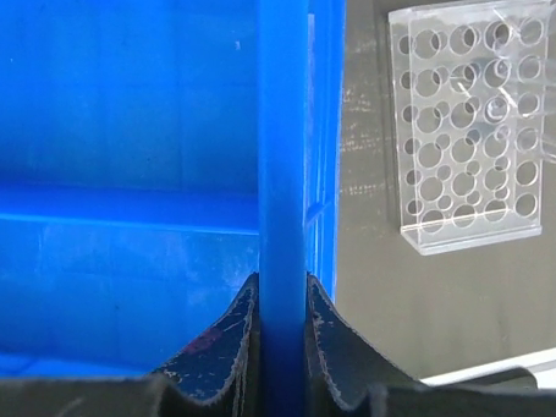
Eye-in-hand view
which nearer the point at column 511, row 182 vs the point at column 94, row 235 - The point at column 94, row 235.
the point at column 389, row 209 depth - 30 cm.
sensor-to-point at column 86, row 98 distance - 17 cm.
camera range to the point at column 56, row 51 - 17 cm.
